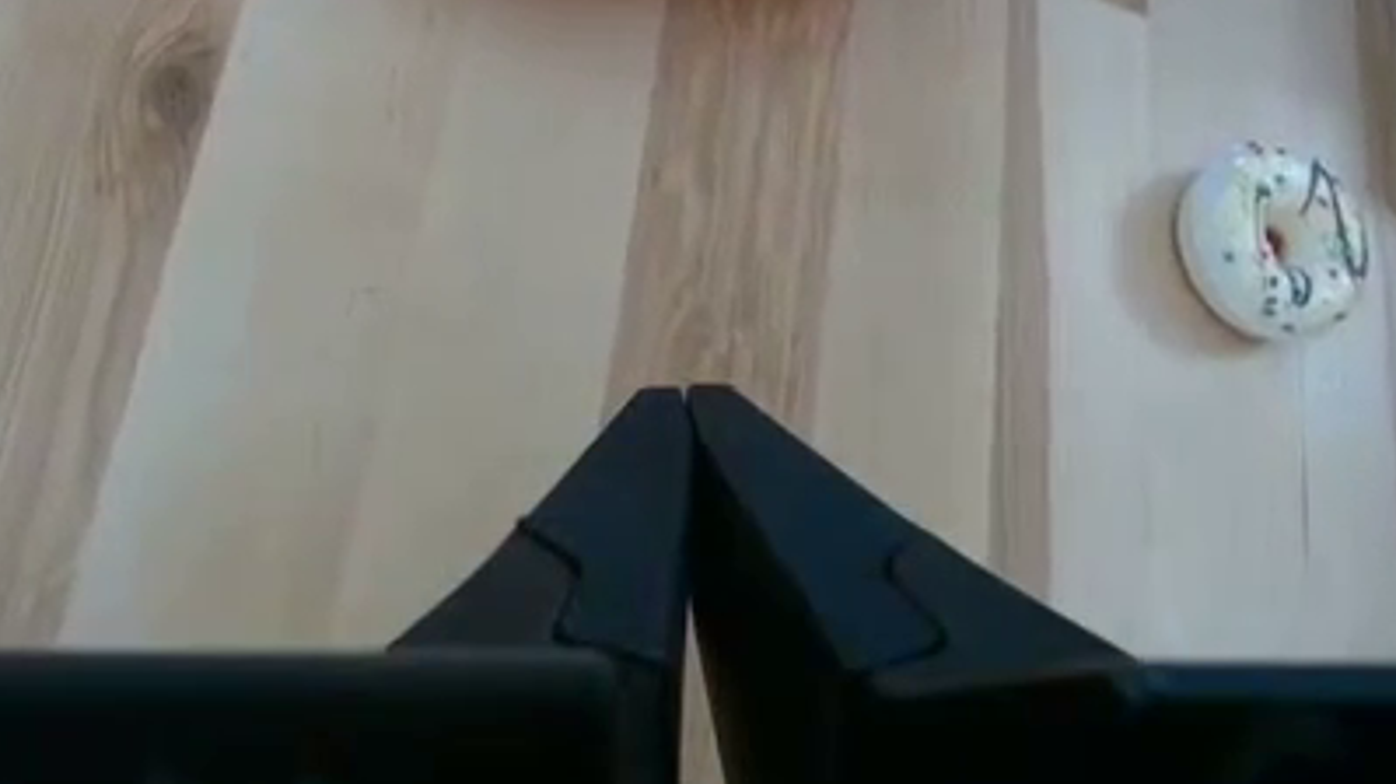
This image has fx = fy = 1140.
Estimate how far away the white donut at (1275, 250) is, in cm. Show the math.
Real size: about 4.8 cm
Opposite edges: (1219, 162), (1328, 325)
Size in the image = sqrt((1328 - 1219)^2 + (325 - 162)^2) = 196 px
Depth = focal length * real size / size in the image = 1140 * 4.8 / 196 = 27.9 cm
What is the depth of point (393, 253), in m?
0.222
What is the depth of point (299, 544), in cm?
20.2
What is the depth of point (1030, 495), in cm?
25.1
